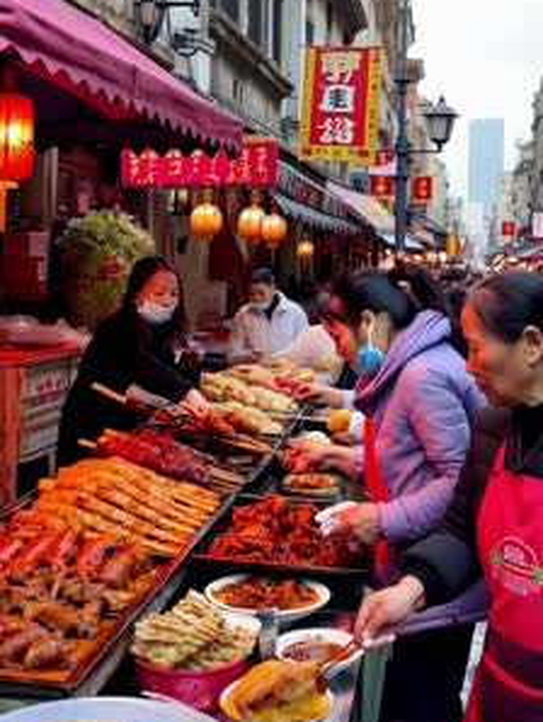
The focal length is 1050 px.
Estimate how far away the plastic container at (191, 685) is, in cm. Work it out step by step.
Opposite edges: (133, 666), (249, 667)
Actual size: about 35.6 cm
Size in the image = sqrt((249 - 133)^2 + (667 - 666)^2) = 116 px
Distance = focal length * actual size / size in the image = 1050 * 35.6 / 116 = 322.2 cm
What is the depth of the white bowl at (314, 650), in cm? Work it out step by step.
Opposite edges: (282, 634), (357, 660)
Actual size: about 28.6 cm
Size in the image = sqrt((357 - 282)^2 + (660 - 634)^2) = 79 px
Distance = focal length * actual size / size in the image = 1050 * 28.6 / 79 = 380.1 cm
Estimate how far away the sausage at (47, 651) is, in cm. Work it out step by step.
Opposite edges: (24, 651), (68, 651)
Actual size: about 12.9 cm
Size in the image = 68 - 24 = 44 px
Distance = focal length * actual size / size in the image = 1050 * 12.9 / 44 = 307.8 cm
